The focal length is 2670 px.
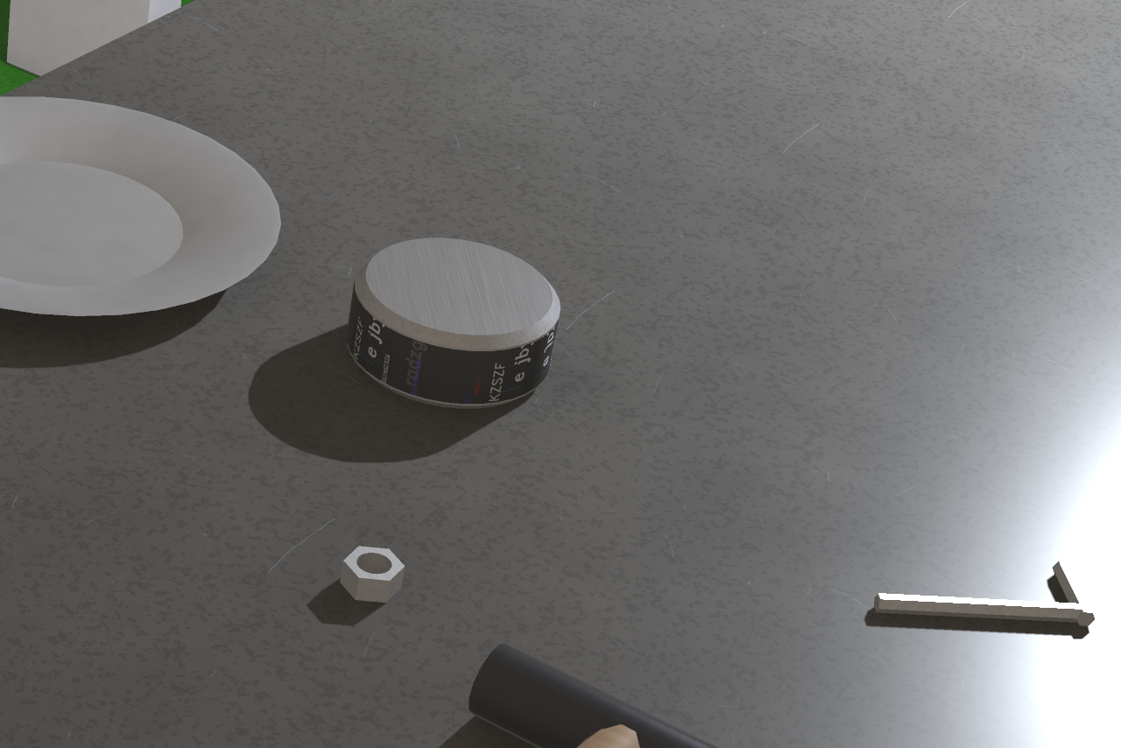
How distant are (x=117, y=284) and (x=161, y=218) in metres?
0.06

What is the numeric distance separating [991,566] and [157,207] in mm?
394

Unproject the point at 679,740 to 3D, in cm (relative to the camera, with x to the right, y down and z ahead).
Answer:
(3.9, 12.0, 87.6)

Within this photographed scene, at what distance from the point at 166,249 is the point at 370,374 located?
4.74 inches

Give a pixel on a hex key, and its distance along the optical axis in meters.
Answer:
(997, 606), 1.008 meters

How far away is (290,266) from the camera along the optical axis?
3.767 feet

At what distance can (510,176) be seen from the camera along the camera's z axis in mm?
1253

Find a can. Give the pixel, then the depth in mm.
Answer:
[453,322], 1062 mm

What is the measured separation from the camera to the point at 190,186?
1175mm

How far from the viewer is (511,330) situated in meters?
1.06

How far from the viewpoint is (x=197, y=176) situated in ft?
3.87

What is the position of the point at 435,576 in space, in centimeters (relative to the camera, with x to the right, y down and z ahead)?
(-4.6, 7.4, 97.5)

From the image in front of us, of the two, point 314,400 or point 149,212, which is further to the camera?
point 149,212

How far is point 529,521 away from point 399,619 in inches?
3.36

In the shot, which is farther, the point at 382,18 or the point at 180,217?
the point at 382,18

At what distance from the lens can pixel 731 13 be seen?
145.9cm

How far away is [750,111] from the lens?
1357 mm

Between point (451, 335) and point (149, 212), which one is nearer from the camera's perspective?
point (451, 335)

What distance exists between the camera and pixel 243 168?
1.19 meters
